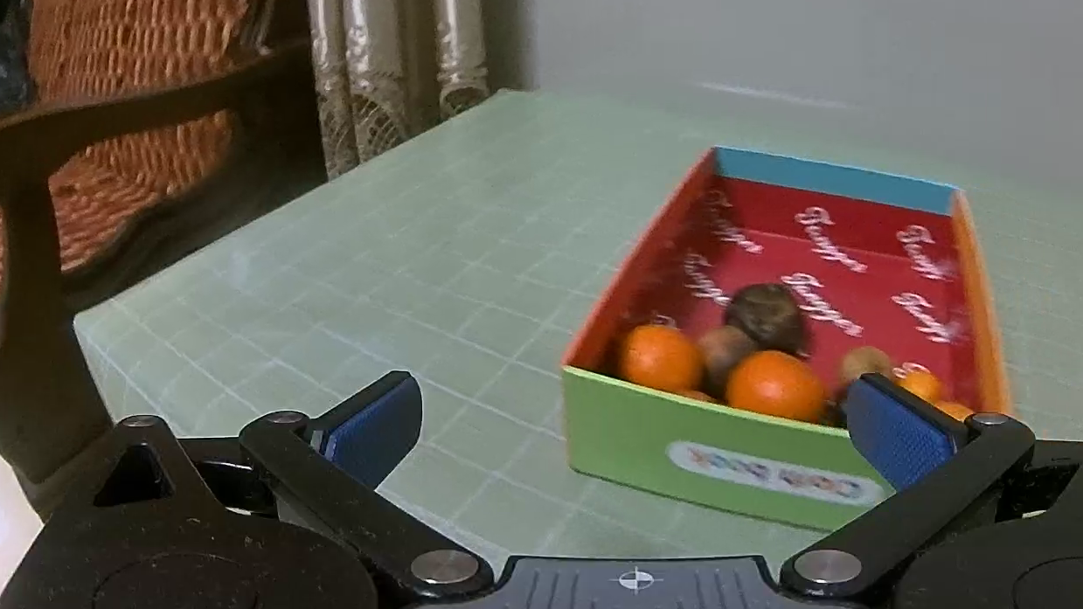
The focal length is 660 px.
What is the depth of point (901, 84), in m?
0.600
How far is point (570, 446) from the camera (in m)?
0.248
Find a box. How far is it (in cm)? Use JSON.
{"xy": [878, 253], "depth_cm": 41.2}
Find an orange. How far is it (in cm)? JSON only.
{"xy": [775, 384], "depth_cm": 25.0}
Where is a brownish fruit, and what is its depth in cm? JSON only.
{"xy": [766, 313], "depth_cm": 31.3}
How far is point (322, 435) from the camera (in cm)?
9.1
